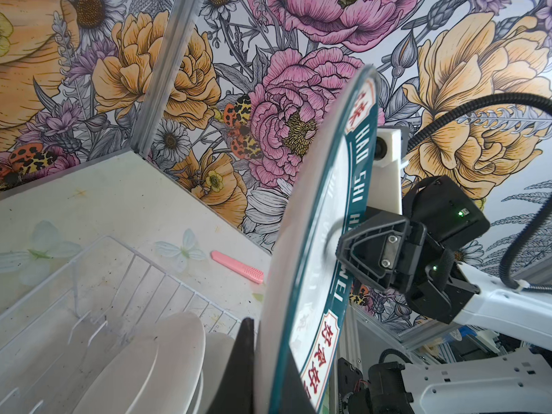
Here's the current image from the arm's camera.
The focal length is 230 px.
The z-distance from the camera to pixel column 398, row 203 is 231 mm.
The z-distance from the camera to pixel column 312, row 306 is 177 mm.
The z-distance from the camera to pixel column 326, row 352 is 190 mm.
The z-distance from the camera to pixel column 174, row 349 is 241 mm.
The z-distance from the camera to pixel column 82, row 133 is 474 mm.
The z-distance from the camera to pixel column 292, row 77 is 535 mm.
